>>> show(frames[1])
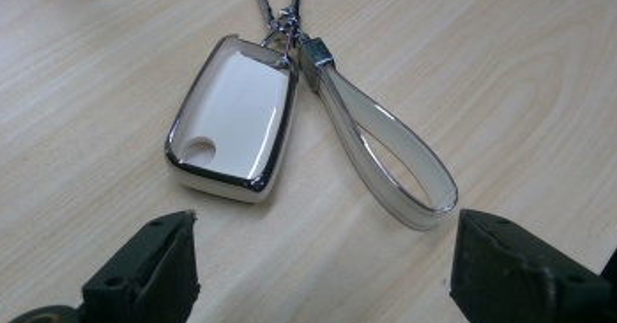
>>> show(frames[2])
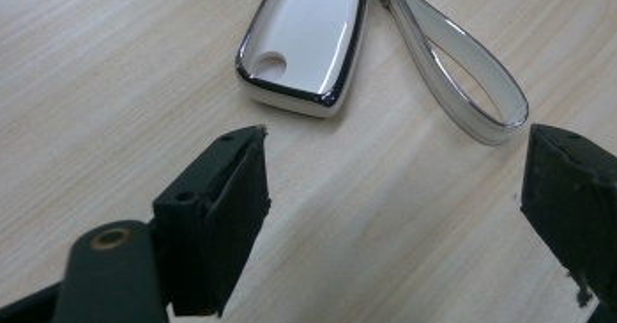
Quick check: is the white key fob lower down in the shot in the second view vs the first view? No.
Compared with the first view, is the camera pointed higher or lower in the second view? Lower.
